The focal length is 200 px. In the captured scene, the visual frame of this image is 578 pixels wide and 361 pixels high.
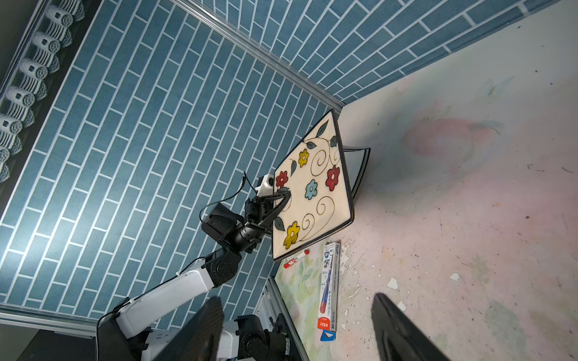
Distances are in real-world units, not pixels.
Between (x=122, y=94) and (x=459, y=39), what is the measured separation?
91.6cm

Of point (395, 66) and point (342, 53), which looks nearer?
point (395, 66)

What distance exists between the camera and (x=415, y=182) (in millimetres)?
397

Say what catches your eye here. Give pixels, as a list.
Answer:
- red marker [296,258]

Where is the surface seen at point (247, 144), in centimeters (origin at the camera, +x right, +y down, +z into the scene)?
(-17.9, -16.0, 78.1)

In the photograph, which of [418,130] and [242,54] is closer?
[418,130]

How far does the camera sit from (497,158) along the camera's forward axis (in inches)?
11.52

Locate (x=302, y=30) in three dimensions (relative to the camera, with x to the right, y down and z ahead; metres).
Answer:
(0.024, -0.434, 0.594)

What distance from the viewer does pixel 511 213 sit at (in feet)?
0.84

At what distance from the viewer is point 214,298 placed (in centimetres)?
9.1

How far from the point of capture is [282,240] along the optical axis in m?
0.37

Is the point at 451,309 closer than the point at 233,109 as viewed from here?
Yes

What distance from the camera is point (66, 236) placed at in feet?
2.06

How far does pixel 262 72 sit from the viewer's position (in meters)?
0.78

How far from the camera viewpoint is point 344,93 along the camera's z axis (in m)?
0.80

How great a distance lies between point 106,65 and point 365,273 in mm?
911

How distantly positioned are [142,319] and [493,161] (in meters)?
0.65

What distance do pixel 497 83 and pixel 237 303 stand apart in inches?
37.53
